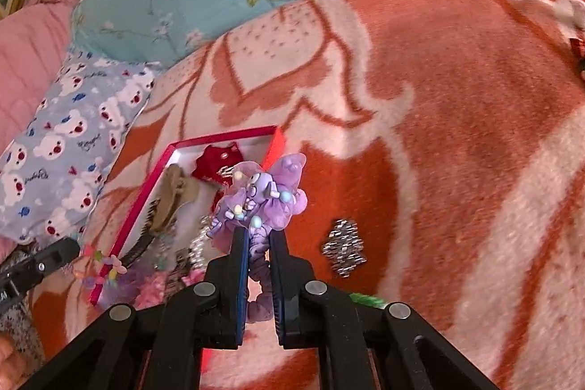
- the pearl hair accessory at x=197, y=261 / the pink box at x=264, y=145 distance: 165mm
